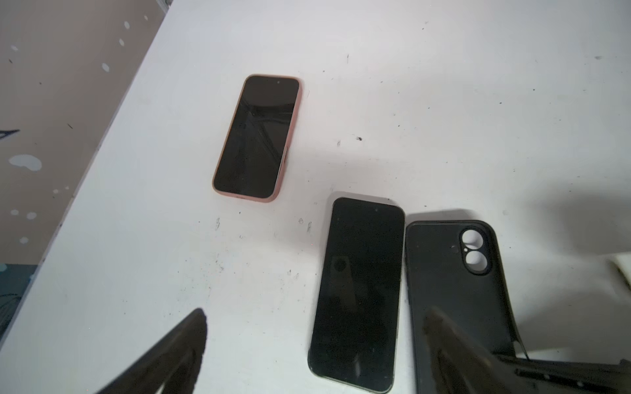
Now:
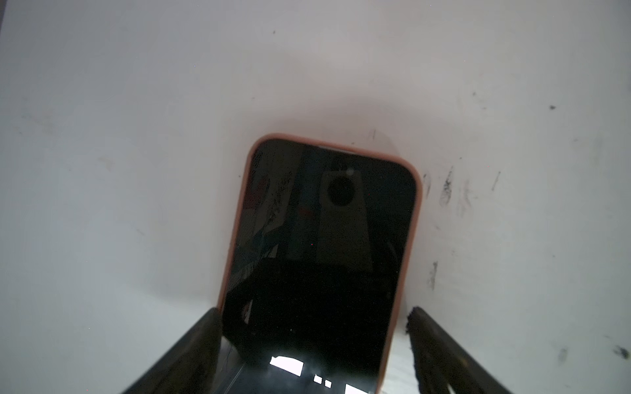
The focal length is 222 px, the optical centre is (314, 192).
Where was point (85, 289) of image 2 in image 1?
[159, 153]
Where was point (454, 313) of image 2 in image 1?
[299, 136]
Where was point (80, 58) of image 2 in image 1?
[167, 81]
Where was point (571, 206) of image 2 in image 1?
[333, 97]
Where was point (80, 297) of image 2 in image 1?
[156, 156]
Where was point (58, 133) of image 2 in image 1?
[156, 104]
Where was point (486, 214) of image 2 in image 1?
[306, 104]
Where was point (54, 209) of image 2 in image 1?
[150, 128]
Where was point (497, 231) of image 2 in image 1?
[310, 108]
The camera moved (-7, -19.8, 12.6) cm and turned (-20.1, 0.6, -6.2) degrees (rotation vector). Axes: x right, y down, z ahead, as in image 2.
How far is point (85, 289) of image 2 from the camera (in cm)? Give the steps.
Same point in image 1: (159, 153)
Lens distortion: small
Corrected for the turn = (159, 153) rotated by (20.1, -0.6, 6.2) degrees = (142, 42)
Disparity in y = 42 − 289 = -247 px
Pixels from centre = 42 − 192 = -150 px
Depth = (focal length × move down − pixels from centre × move ahead) ÷ disparity = (222 × (-19.8) − (-150) × 12.6) ÷ (-247) = (-4395.6 − (-1890)) ÷ (-247) = -2505.6 ÷ (-247) = 10.1 cm
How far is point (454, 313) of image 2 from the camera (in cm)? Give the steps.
Same point in image 1: (299, 136)
Lens distortion: small, but non-square pixels can throw off triangulation
Estimated depth ≈ 9.8 cm
